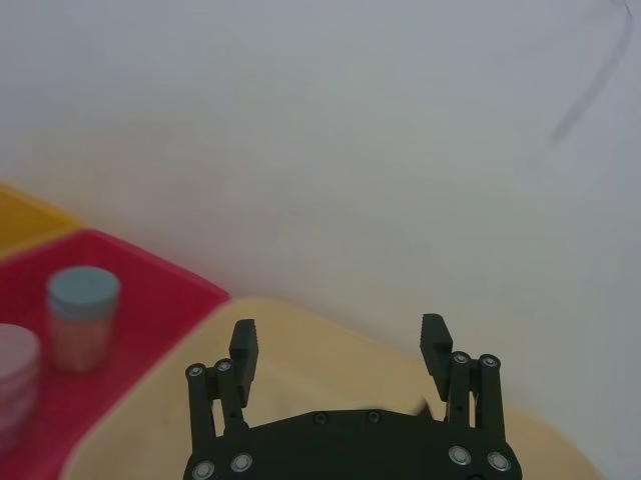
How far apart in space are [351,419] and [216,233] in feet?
1.21

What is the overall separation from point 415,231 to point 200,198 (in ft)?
0.77

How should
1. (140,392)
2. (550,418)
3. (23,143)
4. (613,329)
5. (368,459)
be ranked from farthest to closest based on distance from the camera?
(23,143) > (550,418) > (613,329) > (140,392) > (368,459)

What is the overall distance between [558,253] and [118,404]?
14.68 inches

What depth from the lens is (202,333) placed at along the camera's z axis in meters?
0.34

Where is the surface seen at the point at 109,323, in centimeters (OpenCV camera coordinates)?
(-18.3, 7.3, 34.1)

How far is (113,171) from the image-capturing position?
0.46m

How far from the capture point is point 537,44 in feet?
1.02

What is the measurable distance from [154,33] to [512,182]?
37.2 centimetres

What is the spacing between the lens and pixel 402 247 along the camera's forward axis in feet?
1.30

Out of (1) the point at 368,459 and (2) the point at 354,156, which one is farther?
(2) the point at 354,156

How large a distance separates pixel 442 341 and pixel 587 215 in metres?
0.27

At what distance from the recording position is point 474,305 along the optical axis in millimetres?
396

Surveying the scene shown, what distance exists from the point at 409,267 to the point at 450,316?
0.07 metres

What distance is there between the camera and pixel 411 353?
435 mm

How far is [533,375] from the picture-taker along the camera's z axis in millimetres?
406

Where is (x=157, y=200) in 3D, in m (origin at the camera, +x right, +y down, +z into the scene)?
(-0.190, -0.045, 0.458)

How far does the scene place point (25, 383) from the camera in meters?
0.25

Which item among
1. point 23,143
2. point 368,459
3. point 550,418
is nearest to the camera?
point 368,459

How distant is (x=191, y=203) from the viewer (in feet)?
1.47

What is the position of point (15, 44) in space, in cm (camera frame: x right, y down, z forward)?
(-34.1, -21.8, 43.8)

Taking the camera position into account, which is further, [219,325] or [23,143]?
[23,143]
